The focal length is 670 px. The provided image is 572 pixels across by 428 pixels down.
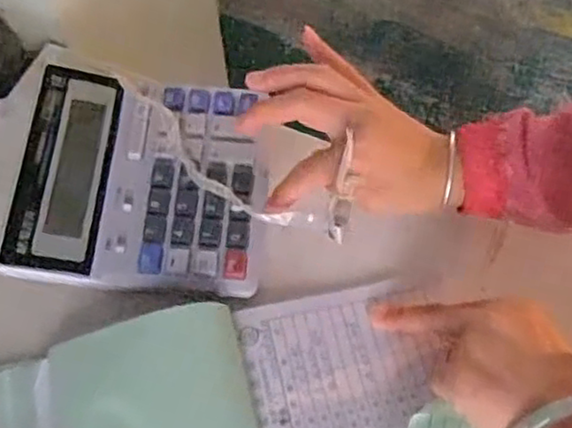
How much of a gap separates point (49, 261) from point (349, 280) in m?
0.191

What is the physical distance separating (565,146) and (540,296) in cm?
11.4

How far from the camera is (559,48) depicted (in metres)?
1.641

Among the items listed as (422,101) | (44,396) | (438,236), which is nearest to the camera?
(44,396)

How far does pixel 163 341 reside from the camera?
403 mm

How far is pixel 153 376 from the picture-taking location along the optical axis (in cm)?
39.3

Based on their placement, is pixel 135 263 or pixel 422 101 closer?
pixel 135 263

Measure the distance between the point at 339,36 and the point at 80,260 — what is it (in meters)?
1.379

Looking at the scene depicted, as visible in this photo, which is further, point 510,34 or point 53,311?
point 510,34

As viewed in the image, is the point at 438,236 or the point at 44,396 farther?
the point at 438,236

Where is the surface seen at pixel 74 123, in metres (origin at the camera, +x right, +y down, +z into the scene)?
(-0.145, -0.062, 0.474)

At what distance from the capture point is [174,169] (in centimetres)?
45.1

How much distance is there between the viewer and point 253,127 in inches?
17.25

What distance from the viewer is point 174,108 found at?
19.01 inches

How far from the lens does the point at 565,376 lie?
33.6cm

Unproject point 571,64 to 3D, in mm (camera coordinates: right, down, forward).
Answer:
(680, -355, 1605)

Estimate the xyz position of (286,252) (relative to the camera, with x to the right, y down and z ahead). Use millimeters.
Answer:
(0, 25, 438)

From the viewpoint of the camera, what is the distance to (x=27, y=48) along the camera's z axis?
568mm

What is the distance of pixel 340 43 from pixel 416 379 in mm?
1382

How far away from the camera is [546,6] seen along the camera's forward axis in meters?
1.720

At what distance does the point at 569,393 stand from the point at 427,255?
5.61 inches

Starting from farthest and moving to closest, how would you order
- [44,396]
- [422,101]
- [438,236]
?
[422,101], [438,236], [44,396]

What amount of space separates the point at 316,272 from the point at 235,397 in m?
0.096
